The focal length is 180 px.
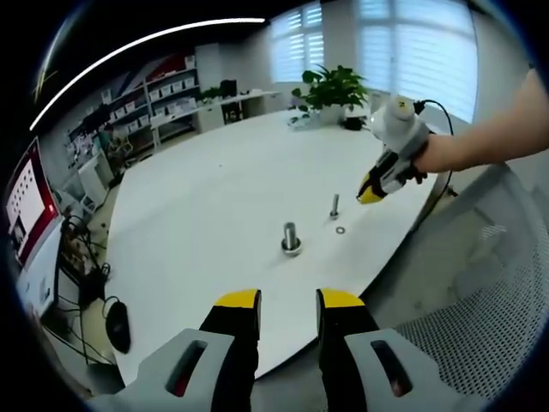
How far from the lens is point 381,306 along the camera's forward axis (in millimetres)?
234

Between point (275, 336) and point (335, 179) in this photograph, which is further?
point (335, 179)

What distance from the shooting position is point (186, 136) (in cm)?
353.6

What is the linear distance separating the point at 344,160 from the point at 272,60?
396.2cm

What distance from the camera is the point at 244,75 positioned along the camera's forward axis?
12.667ft

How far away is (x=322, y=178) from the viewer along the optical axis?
1.687 feet

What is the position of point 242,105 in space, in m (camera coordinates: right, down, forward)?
(-0.944, -2.279, 3.450)

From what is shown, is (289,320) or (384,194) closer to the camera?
(289,320)

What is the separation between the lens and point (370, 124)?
96.3 cm

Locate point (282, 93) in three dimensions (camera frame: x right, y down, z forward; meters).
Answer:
(-0.052, -2.245, 3.015)

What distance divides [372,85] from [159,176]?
269.8 cm

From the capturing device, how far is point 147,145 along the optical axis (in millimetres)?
3575

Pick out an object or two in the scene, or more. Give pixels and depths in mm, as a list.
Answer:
- potted plant (333, 86): 749 mm

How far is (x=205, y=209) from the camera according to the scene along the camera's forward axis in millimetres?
440

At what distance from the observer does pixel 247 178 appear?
540 mm

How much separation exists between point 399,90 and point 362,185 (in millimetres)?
2430

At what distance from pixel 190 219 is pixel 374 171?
1.409 feet

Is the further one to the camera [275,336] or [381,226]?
[381,226]
